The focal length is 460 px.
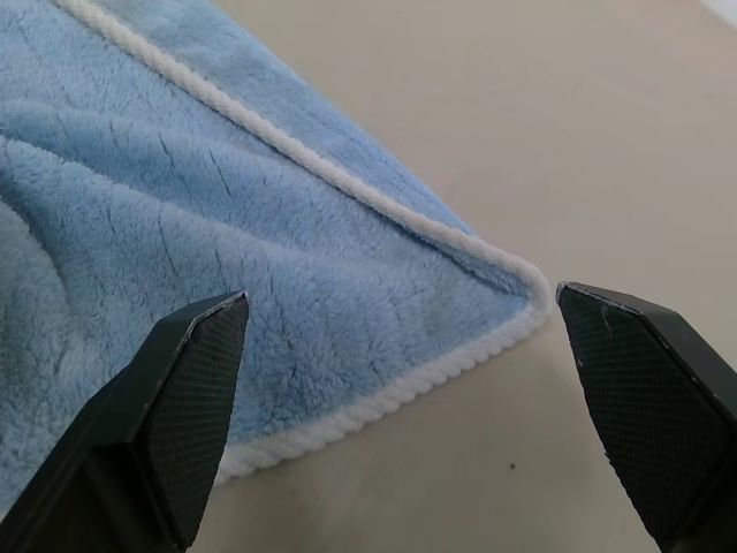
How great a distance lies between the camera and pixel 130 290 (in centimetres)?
10.4

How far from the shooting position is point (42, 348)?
9.4 cm

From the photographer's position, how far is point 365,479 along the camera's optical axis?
0.338 feet

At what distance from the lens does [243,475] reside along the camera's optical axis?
98 millimetres

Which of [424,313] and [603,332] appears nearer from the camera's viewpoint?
[603,332]

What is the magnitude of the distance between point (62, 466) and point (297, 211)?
86mm

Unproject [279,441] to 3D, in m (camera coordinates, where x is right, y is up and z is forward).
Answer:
(-0.019, -0.037, 0.101)

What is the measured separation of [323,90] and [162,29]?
0.191ft

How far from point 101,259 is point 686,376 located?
11.5 cm

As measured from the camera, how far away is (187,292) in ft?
0.344

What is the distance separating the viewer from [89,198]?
0.106 m

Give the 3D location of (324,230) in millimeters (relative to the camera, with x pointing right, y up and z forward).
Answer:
(-11, 13, 126)

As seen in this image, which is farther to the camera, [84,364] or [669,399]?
[84,364]

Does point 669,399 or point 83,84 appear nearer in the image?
point 669,399

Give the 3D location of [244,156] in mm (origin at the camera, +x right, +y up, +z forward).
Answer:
(-34, 35, 132)

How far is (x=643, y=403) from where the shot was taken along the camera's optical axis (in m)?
0.073

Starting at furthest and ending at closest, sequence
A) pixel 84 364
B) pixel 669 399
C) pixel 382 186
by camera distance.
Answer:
pixel 382 186
pixel 84 364
pixel 669 399

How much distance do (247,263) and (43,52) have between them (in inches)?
4.14

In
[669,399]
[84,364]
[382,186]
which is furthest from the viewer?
[382,186]

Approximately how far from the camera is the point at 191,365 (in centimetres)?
7.1

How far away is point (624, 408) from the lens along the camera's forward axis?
78mm

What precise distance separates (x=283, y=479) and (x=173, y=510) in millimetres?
39

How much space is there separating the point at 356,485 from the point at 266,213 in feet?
0.240
